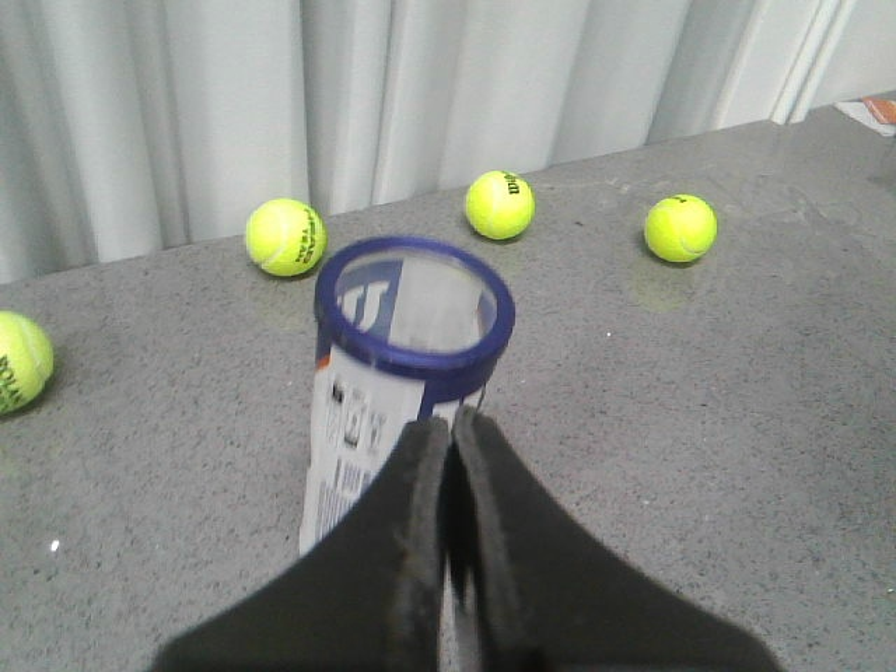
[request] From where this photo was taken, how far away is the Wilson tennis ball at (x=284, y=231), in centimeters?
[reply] Around 55.8 centimeters.
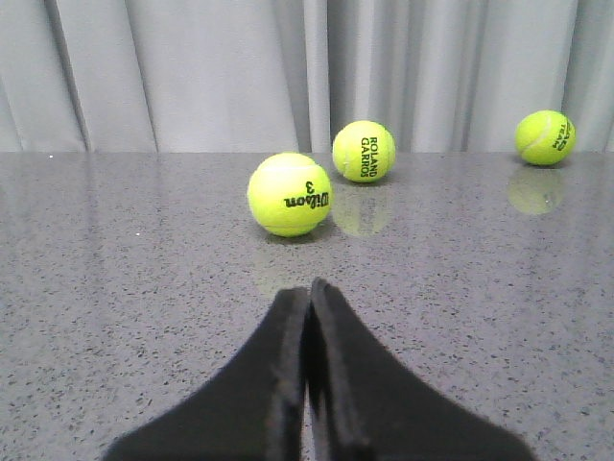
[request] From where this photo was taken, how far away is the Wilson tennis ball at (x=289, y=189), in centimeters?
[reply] Around 35.4 centimeters.
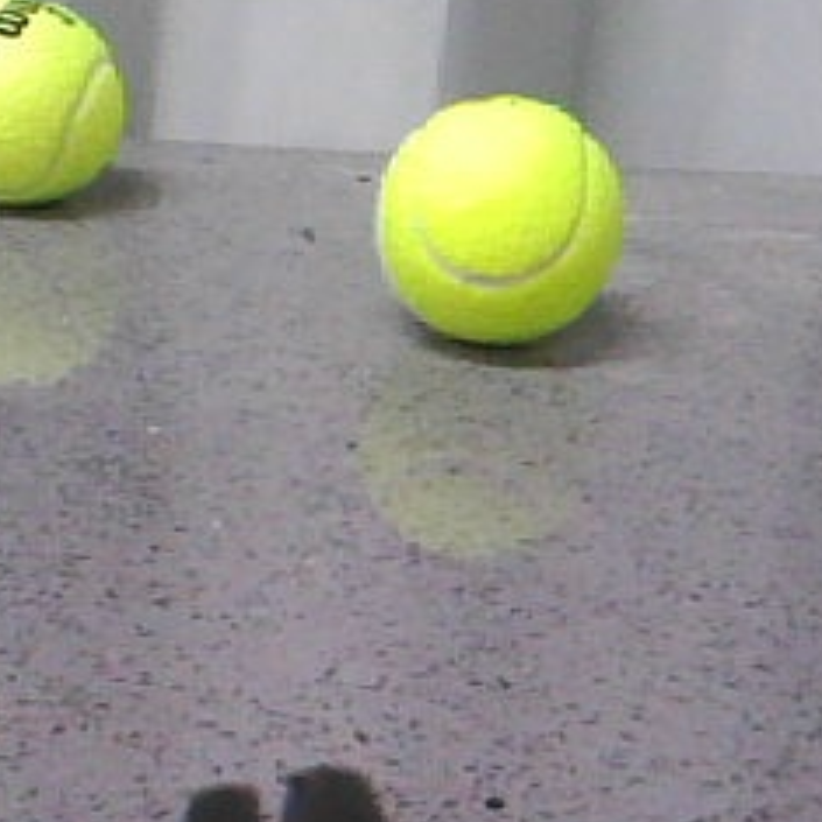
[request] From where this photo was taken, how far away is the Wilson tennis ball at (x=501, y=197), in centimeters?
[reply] Around 44.1 centimeters.
